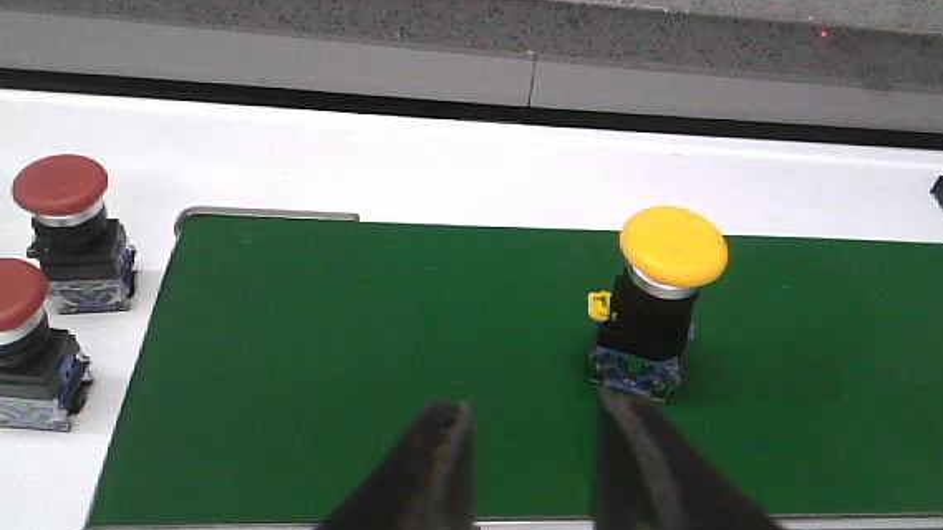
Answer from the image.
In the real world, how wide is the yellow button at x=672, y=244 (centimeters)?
Around 3.7 cm across.
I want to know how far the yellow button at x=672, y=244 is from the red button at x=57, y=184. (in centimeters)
I'd say 26.9 cm.
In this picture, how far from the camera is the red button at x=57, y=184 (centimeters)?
Roughly 35.9 cm from the viewpoint.
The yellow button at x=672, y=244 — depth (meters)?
It's 0.282 m away.
